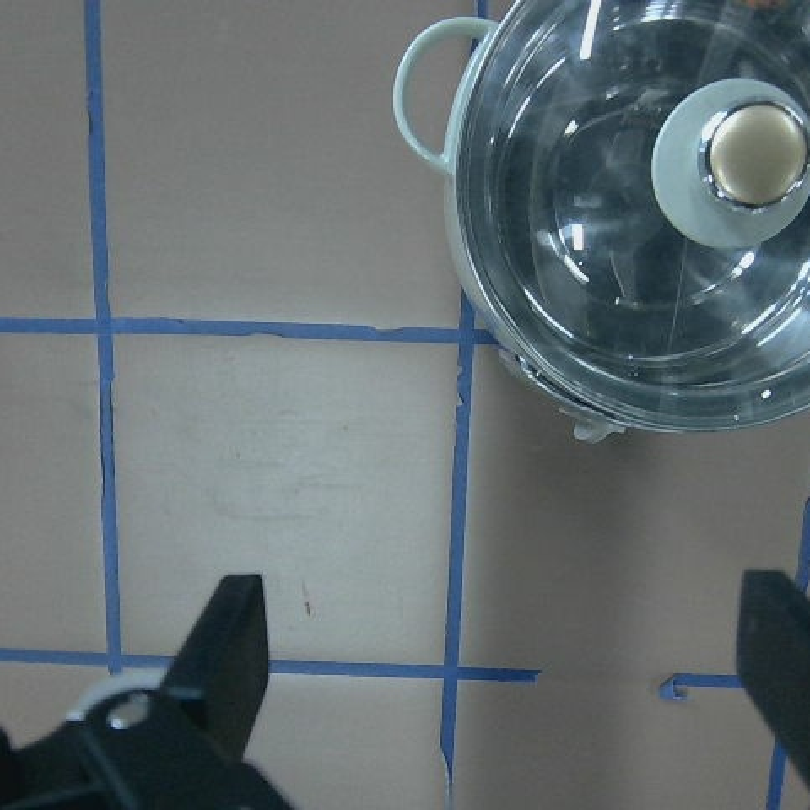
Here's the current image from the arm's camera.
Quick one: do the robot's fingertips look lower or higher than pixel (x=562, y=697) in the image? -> higher
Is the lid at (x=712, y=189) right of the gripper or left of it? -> right
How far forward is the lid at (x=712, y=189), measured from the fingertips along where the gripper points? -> 17.7 cm
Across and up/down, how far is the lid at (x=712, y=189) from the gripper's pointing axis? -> right by 9.1 cm, then up by 8.9 cm
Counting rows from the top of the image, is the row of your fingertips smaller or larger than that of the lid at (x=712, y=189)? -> larger
